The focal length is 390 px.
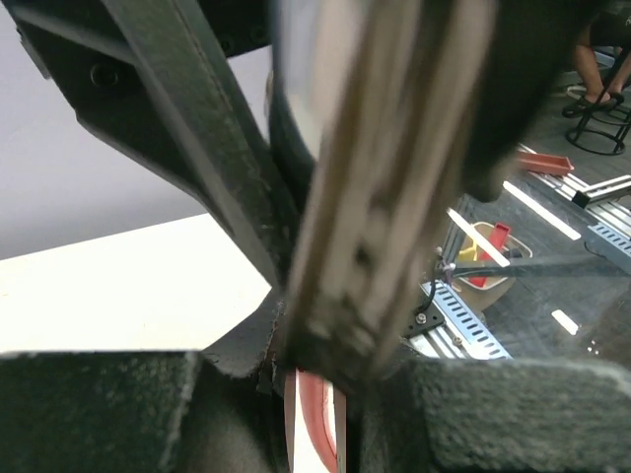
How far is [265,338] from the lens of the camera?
0.284ft

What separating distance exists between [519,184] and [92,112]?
0.848 meters

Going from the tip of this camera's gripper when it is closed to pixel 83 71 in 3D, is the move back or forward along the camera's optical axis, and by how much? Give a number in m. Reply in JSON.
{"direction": "back", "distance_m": 0.058}

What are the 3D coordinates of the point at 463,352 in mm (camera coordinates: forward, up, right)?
(500, -146, 192)

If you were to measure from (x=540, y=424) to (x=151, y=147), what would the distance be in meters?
0.094

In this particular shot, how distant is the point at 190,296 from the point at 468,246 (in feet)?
1.482

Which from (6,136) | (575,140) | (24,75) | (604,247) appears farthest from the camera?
(575,140)

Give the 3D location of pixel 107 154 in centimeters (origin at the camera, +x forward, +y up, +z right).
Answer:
(59.8, 13.5, -32.4)

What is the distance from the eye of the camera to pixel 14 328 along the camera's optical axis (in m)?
0.500

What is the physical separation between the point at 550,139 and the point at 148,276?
9.122 feet

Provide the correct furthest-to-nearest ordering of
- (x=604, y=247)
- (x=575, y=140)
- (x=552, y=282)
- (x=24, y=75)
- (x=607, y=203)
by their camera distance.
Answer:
1. (x=575, y=140)
2. (x=607, y=203)
3. (x=604, y=247)
4. (x=552, y=282)
5. (x=24, y=75)

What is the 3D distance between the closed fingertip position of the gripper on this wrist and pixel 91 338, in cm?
46.4

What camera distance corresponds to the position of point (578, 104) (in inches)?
103.37

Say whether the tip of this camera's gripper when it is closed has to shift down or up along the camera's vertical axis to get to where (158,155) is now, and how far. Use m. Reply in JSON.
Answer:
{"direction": "up", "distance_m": 0.039}

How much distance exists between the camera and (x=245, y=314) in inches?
20.89

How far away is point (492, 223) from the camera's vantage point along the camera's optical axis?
698 mm

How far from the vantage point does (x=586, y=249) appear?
655 mm

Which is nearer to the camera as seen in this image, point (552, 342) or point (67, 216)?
point (552, 342)

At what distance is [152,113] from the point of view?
0.095 meters

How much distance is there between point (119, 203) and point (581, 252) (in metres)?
0.791

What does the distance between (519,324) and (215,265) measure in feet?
1.473

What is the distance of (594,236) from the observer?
68.1cm

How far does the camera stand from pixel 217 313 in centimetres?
53.0

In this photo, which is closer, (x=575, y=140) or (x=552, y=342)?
(x=552, y=342)

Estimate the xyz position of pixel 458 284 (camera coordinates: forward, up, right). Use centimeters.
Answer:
(58.6, -6.7, 21.7)

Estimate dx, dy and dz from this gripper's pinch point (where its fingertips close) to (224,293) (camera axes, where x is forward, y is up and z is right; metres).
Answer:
(0.407, -0.058, -0.132)

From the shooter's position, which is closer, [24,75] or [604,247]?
[24,75]
